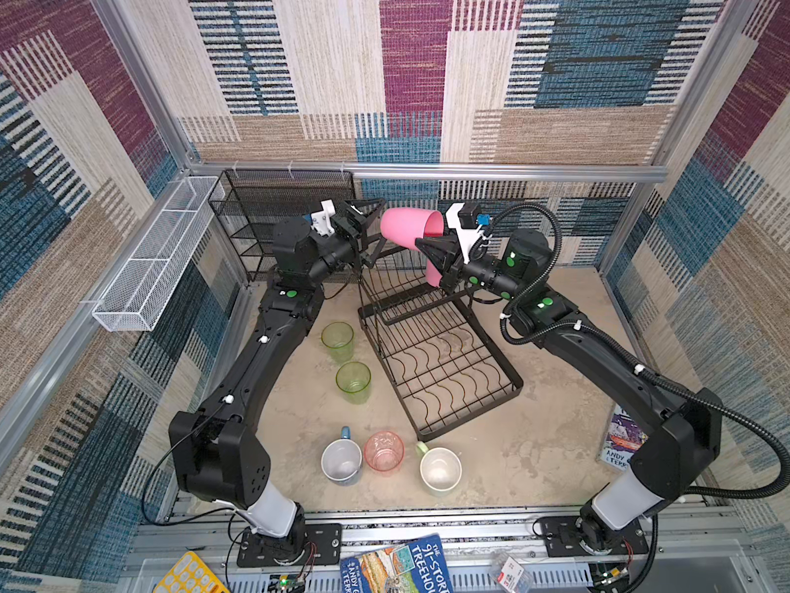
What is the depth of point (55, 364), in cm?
56.6
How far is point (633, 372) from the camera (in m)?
0.48
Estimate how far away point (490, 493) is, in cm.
81.5
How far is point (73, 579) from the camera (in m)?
0.62
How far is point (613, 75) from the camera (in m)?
0.82
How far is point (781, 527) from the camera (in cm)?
69.1
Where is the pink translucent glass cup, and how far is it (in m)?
(384, 450), 0.862 m
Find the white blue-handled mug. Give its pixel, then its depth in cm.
(341, 458), 82.9 cm
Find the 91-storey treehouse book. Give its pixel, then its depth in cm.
(414, 566), 70.3 cm
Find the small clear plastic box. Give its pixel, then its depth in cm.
(508, 572), 69.8 cm
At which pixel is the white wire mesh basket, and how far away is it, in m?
(146, 277), 0.751 m
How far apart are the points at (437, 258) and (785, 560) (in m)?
0.84
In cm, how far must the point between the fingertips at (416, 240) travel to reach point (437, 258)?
4.8
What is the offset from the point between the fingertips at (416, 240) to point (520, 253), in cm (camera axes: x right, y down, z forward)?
14.5, 4.2, -13.7
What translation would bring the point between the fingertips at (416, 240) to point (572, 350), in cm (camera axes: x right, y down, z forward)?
21.9, 18.1, -13.7
